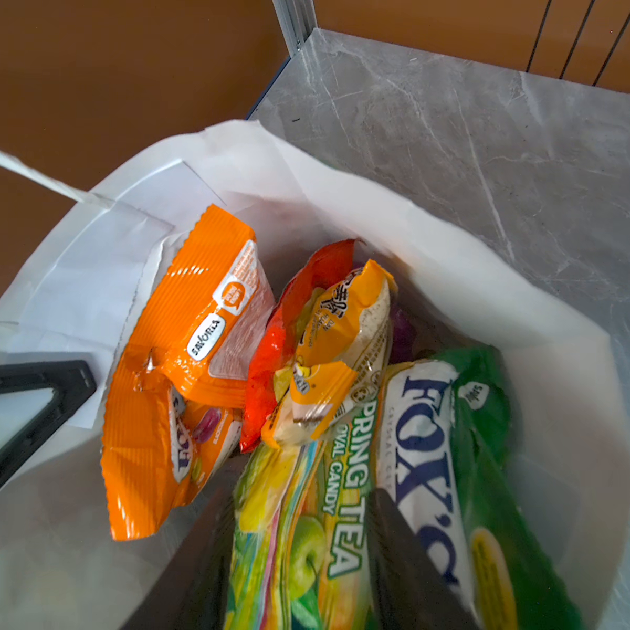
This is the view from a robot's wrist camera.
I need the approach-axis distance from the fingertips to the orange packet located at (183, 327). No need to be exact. 7 centimeters
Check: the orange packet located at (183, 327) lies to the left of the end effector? yes
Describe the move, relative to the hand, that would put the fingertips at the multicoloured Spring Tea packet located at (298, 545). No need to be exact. left 0 centimeters; down 4 centimeters; forward 1 centimeter
